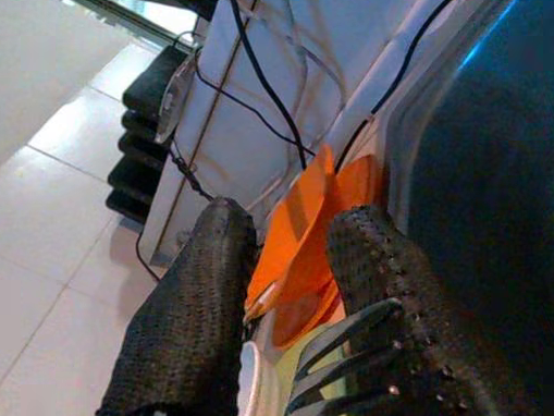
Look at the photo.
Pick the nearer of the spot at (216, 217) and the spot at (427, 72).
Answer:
spot at (216, 217)
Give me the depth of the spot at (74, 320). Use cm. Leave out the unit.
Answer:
82.3
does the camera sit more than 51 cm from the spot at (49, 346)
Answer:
yes
